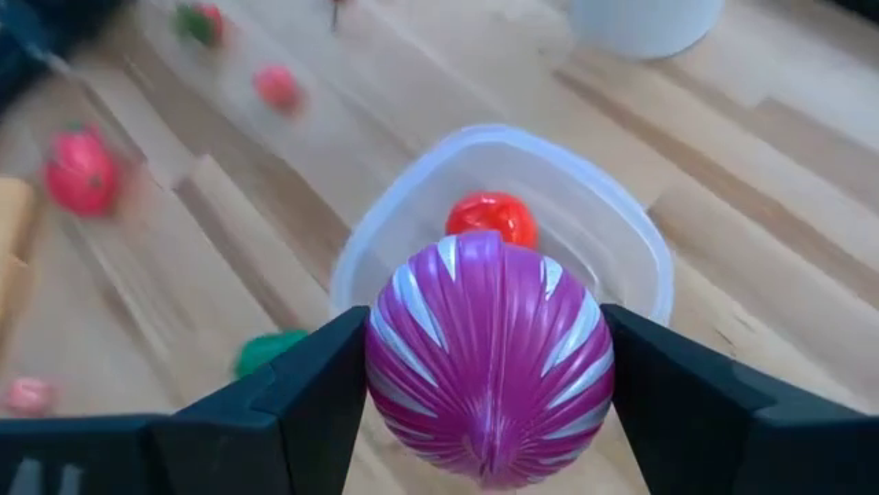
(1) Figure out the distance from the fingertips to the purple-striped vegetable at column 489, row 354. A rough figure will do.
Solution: roughly 3 cm
